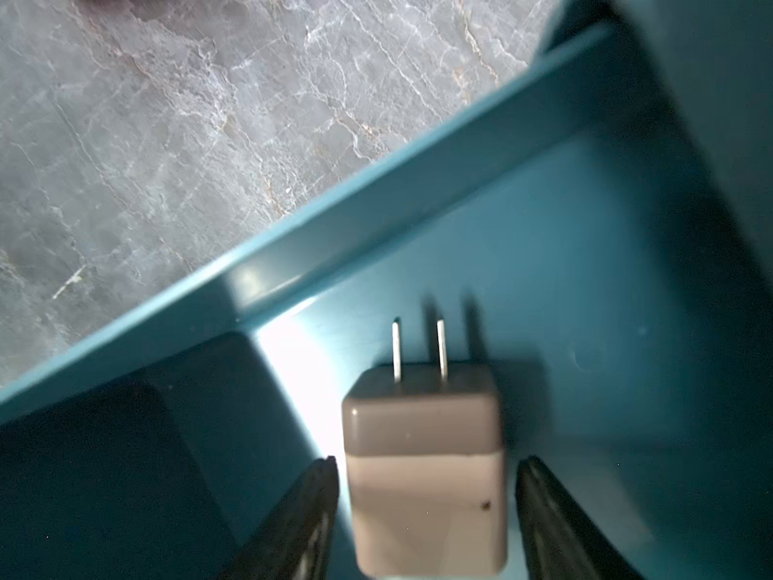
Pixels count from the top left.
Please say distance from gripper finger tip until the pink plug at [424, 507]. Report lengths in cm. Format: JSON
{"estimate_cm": 1.7}
